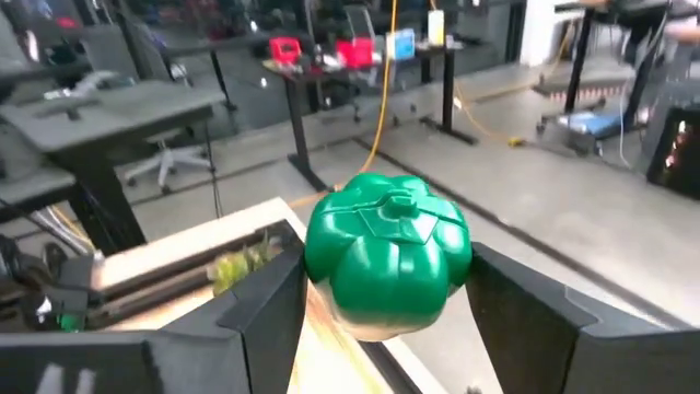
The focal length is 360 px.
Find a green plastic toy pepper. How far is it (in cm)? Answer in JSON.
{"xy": [387, 253], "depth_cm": 8.8}
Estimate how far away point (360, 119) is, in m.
3.823
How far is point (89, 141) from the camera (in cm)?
81.5
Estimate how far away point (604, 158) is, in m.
2.665
